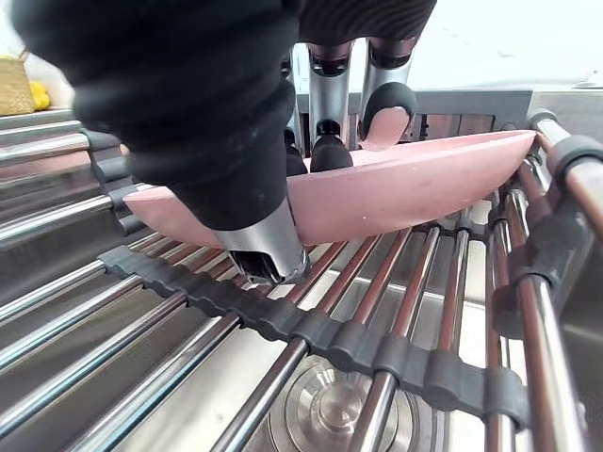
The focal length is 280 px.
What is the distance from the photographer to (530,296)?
7.0 cm

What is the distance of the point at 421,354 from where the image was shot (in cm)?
8.8

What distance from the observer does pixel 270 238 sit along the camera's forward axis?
78mm

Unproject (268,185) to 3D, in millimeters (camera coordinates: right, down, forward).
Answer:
(-6, -12, 65)

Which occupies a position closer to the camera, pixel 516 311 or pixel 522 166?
pixel 516 311

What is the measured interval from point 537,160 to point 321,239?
104mm

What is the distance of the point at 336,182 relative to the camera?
0.078 m

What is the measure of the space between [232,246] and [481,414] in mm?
78

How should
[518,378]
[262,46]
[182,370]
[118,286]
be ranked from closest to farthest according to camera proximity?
[262,46], [518,378], [182,370], [118,286]

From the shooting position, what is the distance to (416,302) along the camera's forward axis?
112 mm

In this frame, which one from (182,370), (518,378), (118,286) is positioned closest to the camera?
(518,378)

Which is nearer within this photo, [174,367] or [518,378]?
[518,378]

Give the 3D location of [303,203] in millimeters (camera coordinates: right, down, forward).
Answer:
(3, -10, 82)

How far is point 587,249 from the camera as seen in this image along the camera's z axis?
0.280 ft

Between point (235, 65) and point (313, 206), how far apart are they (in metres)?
0.044

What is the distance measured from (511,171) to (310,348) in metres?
0.087

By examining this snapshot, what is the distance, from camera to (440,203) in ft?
0.282

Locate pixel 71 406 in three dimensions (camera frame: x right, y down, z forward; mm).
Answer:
(-121, 91, 152)

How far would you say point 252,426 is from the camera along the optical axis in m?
0.078

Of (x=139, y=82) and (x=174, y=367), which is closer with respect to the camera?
(x=139, y=82)

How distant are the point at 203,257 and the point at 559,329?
17.8 cm

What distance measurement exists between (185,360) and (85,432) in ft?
0.120

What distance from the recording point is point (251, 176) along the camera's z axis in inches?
2.42
